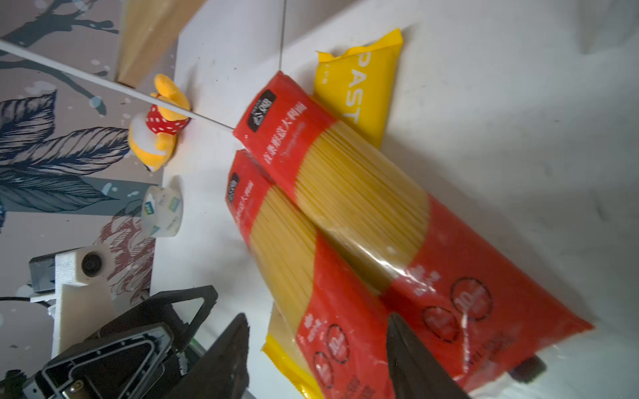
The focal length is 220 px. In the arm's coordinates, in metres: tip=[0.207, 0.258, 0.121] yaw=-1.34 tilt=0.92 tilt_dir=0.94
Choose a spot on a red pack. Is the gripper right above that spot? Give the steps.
Red pack: at (480, 313)
Spot straight below the gripper: (379, 296)
Error right in the picture ≈ 0.051 m
Error up in the picture ≈ -0.004 m
Picture right, in the arm's axes = (cos(yaw), sin(yaw)) = (cos(-1.34), sin(-1.34)) = (0.229, -0.973)
Picture up, in the arm's axes = (-sin(yaw), cos(yaw)) = (0.973, 0.229)
Move = error right × picture right + error up × picture up = 0.051 × (0.229, -0.973) + (-0.004) × (0.973, 0.229) = (0.008, -0.051) m
Target = tip + move = (0.207, 0.258) + (0.008, -0.051) = (0.215, 0.207) m
Length of the move = √(0.008² + (-0.051)²) = 0.052 m
Lined up (within 0.02 m)? 0.052 ≥ 0.02, so no
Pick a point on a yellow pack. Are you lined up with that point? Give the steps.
Yellow pack: at (353, 78)
Spot straight below the gripper: (379, 296)
Error right in the picture ≈ -0.023 m
Error up in the picture ≈ 0.165 m
Picture right, in the arm's axes = (cos(yaw), sin(yaw)) = (cos(-1.34), sin(-1.34)) = (0.229, -0.973)
Picture up, in the arm's axes = (-sin(yaw), cos(yaw)) = (0.973, 0.229)
Move = error right × picture right + error up × picture up = -0.023 × (0.229, -0.973) + 0.165 × (0.973, 0.229) = (0.155, 0.060) m
Target = tip + move = (0.207, 0.258) + (0.155, 0.060) = (0.362, 0.318) m
Length of the move = √(0.155² + 0.060²) = 0.166 m
Lined up (within 0.02 m)? 0.166 ≥ 0.02, so no
